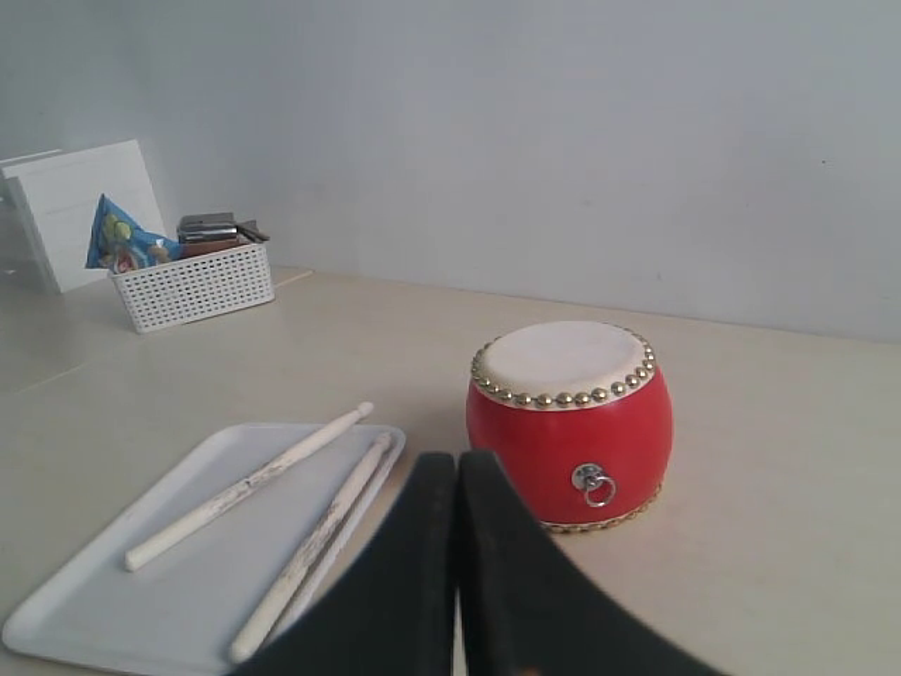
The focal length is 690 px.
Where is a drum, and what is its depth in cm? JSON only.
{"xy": [570, 420], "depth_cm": 41.1}
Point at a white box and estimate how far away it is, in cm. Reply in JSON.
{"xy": [71, 211], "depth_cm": 132.0}
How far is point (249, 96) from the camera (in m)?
1.058
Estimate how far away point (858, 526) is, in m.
0.423
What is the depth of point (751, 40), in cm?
58.9
